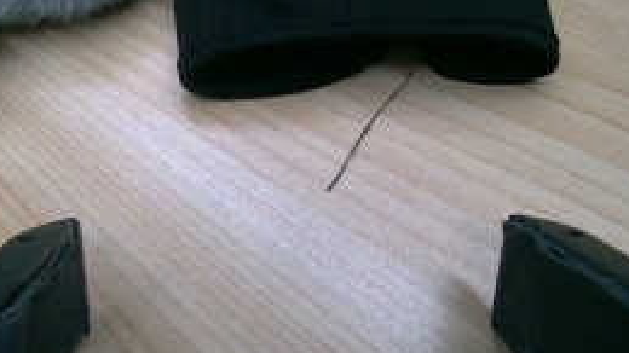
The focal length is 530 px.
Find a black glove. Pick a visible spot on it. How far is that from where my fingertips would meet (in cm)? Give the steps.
Where the fingertips would meet: pixel (285, 238), depth ~ 11.2 cm
Black glove: pixel (361, 1), depth ~ 12.0 cm
Ahead = object depth - fingertip depth = 12.0 - 11.2 = 0.8 cm
Right of the fingertips ~ 1.8 cm
Down from the fingertips ~ -5.4 cm
Distance = sqrt(ahead**2 + right**2 + down**2) = sqrt(0.8**2 + 1.8**2 + (-5.4)**2) = 5.7 cm
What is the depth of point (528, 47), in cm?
11.9
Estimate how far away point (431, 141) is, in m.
0.124
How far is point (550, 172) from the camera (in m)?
0.120
